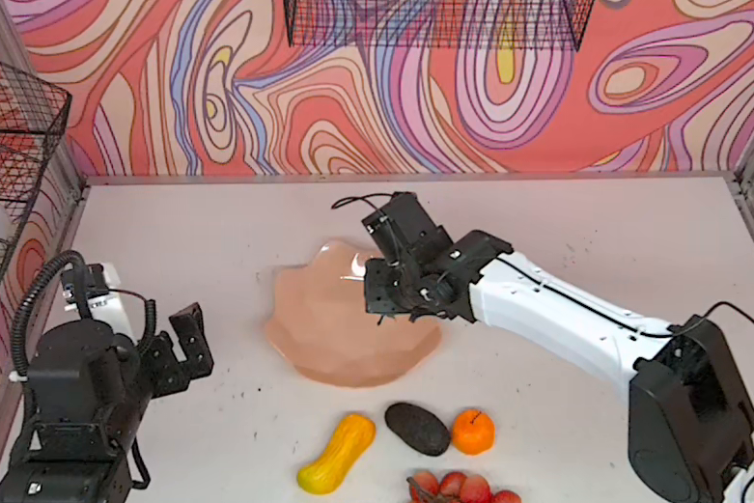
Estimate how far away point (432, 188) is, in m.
1.262
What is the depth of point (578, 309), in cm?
60.0
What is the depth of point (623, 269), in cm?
111.1
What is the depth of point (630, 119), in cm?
119.6
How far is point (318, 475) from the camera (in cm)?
86.1
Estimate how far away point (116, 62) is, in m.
1.104
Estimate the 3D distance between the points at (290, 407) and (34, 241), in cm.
53.5
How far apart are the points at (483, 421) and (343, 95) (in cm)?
56.7
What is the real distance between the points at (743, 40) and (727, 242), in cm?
32.0
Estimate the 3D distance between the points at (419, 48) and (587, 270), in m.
0.440
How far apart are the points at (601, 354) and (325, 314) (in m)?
0.540
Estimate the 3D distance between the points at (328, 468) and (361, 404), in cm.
13.0
